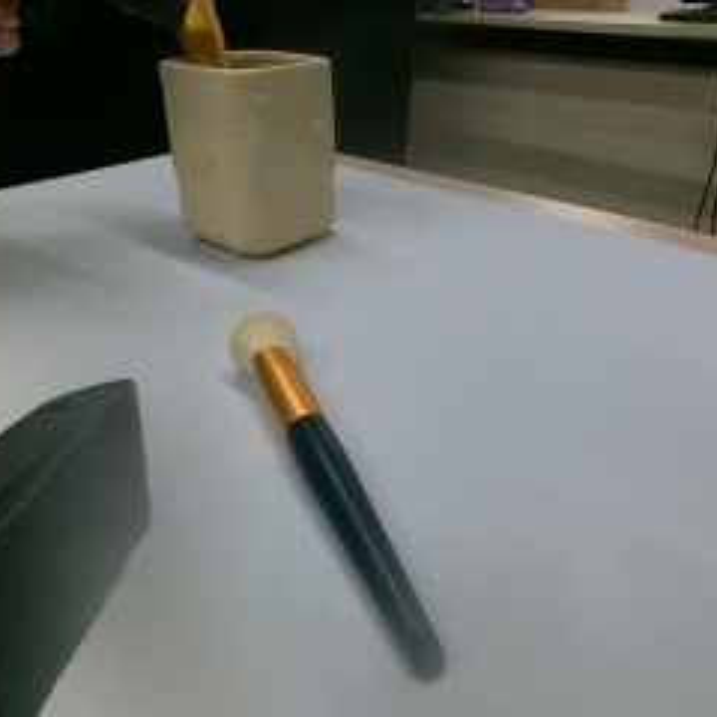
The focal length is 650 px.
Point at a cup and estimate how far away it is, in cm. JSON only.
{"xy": [246, 112], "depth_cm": 35.1}
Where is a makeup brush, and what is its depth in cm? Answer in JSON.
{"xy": [264, 336], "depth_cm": 26.8}
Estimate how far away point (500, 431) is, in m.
0.250
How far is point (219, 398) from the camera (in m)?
0.268
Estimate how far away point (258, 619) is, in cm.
17.6
